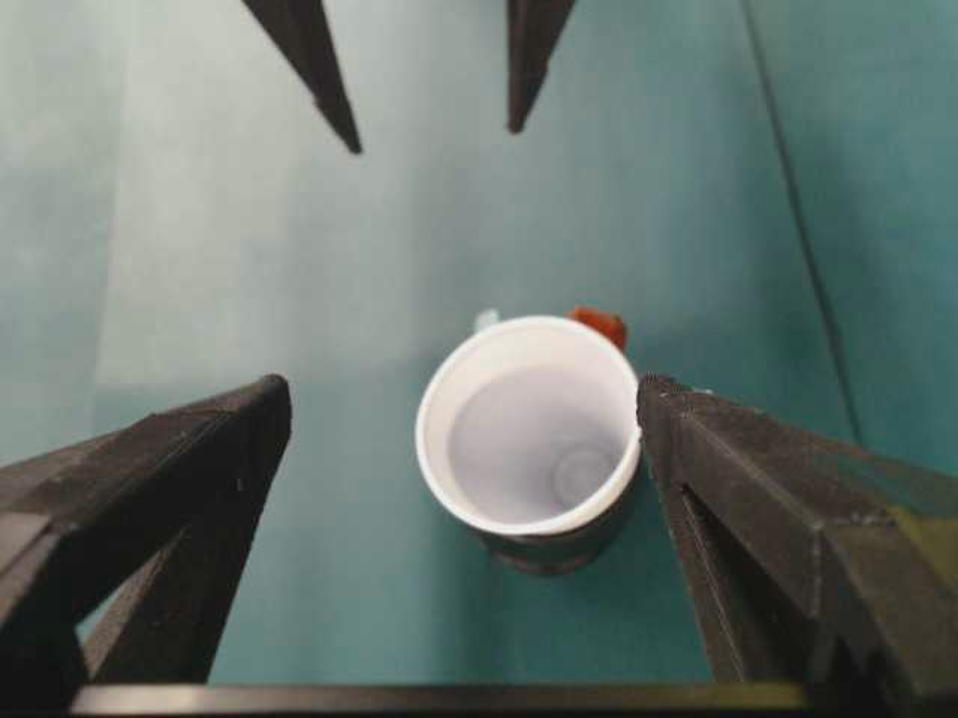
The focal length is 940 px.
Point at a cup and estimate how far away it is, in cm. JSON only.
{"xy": [527, 427], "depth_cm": 38.0}
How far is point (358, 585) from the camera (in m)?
0.393
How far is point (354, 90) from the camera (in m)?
0.498
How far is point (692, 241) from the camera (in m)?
0.448
